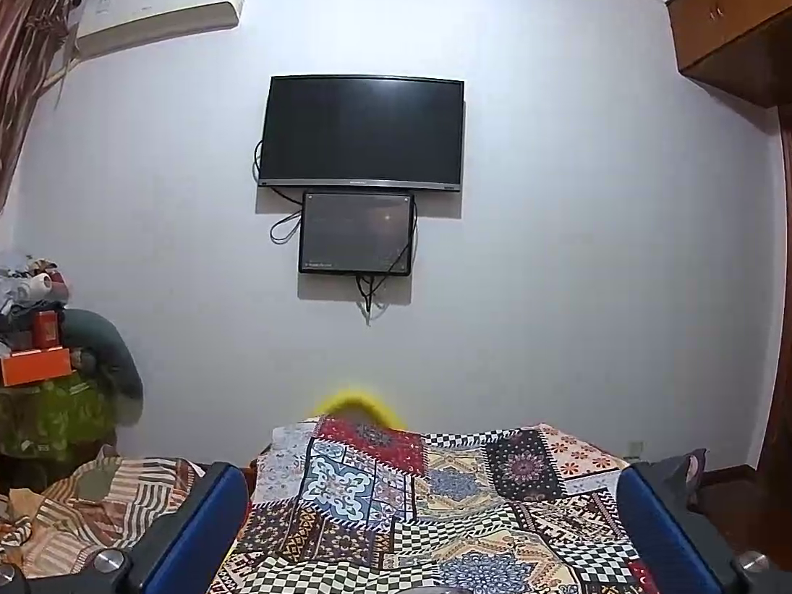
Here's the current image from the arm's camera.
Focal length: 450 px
(1) If objects were handed over in order from the top of the image to the bottom, which of the wall-mounted TV @ (361, 133) or the smaller screen @ (357, 233) would be handed over last?
Solution: The smaller screen
(2) To drag a selection box from the center of the smaller screen @ (357, 233) to the center of the wall-mounted TV @ (361, 133) in top-origin pixel coordinates, would the y displacement be positive or negative?
Solution: Negative
